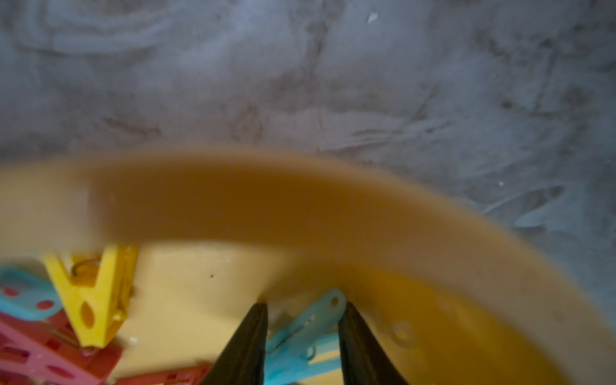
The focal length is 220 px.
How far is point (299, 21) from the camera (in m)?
0.067
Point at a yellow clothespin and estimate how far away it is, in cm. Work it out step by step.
Pixel: (95, 289)
Opposite edges: (91, 258), (102, 347)
Span in pixels = √((102 − 91)² + (347 − 258)²) = 90 px
True span ≈ 3.3 cm
Distance from the camera = focal length × true span / span in pixels = 220 × 3.3 / 90 = 8.1 cm
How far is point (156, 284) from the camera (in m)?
0.091
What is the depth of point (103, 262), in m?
0.074
